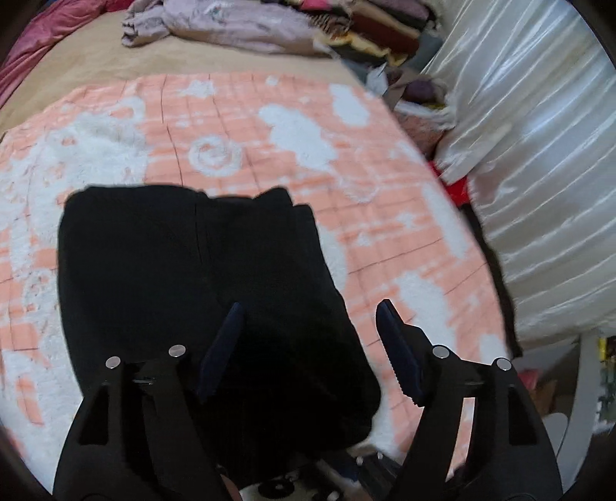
Q1. In this picture, how far from the camera is the point at (x=332, y=200)? (Unit: inches) Just the number.
A1. 10.8

Q2. Tell me the distance from the camera to the orange-and-white blanket at (x=269, y=115). (Unit: inches) Just the number.
A2. 12.1

Q3. distance camera the black garment at (x=184, y=278)
(Unit: inches) Just the number.
A3. 6.5

Q4. Measure the straight-line distance from the point at (x=485, y=131) to the orange-and-white blanket at (x=269, y=115). (Unit: inches) Just the number.
A4. 49.5

Q5. which is deeper the point at (x=248, y=51) or the point at (x=163, y=178)
A5. point at (x=248, y=51)

